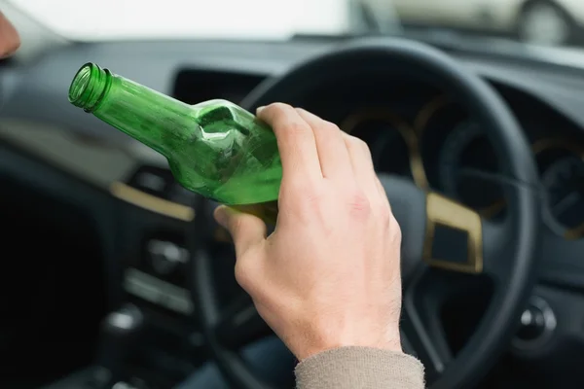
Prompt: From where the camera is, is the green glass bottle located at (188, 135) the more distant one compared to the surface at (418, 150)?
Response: No.

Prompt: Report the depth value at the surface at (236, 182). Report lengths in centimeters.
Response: I'd estimate 71.9 cm.

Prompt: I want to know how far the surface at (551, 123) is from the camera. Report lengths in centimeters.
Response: The depth is 89.1 cm.

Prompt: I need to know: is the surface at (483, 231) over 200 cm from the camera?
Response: No.

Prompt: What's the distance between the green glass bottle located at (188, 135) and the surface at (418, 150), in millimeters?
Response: I get 307 mm.

